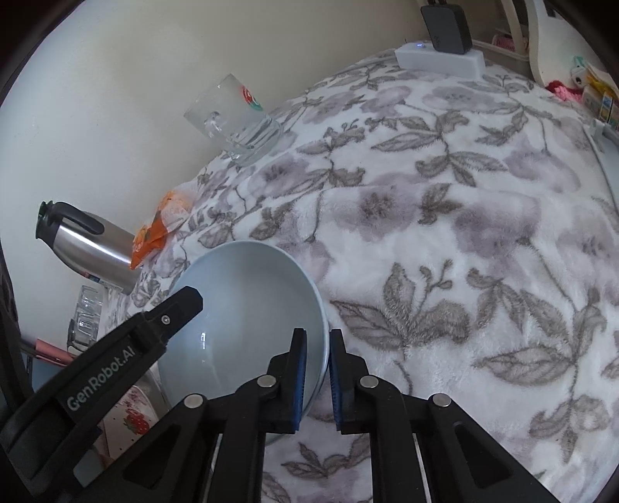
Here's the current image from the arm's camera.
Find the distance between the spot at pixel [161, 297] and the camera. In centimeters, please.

28.2cm

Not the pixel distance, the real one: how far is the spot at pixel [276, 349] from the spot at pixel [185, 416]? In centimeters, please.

8.3cm

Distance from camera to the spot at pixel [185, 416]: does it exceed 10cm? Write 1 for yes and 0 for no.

0

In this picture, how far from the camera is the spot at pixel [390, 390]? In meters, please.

0.071m

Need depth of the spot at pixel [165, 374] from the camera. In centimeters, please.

12.3cm

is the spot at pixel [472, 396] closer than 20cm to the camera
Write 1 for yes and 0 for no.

1

